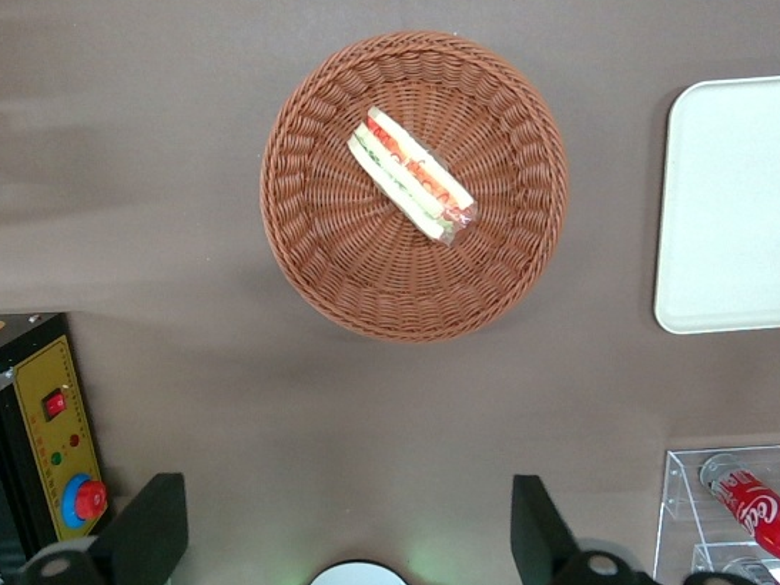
lateral move to align with the basket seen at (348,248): 34 mm to the left
the basket vertical misalignment, end effector frame: 41 mm up
gripper advance to level with the basket: 435 mm
